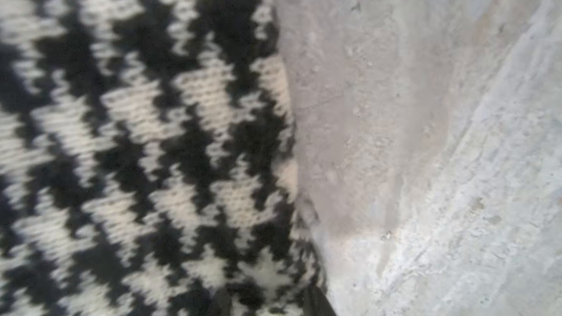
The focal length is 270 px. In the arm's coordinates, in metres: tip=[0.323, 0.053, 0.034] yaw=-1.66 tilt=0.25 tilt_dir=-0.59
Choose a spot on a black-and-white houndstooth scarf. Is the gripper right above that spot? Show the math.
Black-and-white houndstooth scarf: pixel (94, 164)
Going straight down, the gripper lands at: (266, 266)
Error right in the image ≈ -0.054 m
Error up in the image ≈ 0.045 m
Image right, in the arm's axes = (cos(yaw), sin(yaw)) = (cos(-1.66), sin(-1.66)) = (-0.089, -0.996)
Image up, in the arm's axes = (-sin(yaw), cos(yaw)) = (0.996, -0.089)
Move = error right × image right + error up × image up = -0.054 × (-0.089, -0.996) + 0.045 × (0.996, -0.089) = (0.050, 0.050) m
Goal = tip + move = (0.323, 0.053) + (0.050, 0.050) = (0.373, 0.103) m
Distance to move = √(0.050² + 0.050²) = 0.071 m
Lined up (within 0.02 m)? 0.071 ≥ 0.02, so no
